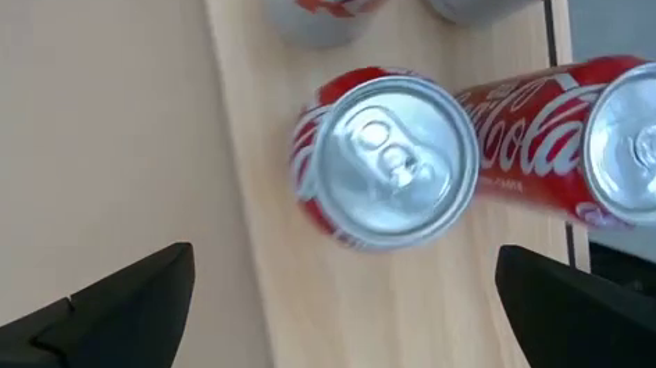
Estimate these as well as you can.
Question: Tell me whether the hand should shift up or down, as the wrist camera sees it, to point at the red can located at (603, 129).
Answer: Up.

Question: Could you work out how far sideways the hand has to go to line up with the red can located at (603, 129)?
Answer: 89 millimetres right.

Question: what's the forward distance to the red can located at (603, 129) from the fingertips along the gripper's axis
Answer: 52 millimetres.

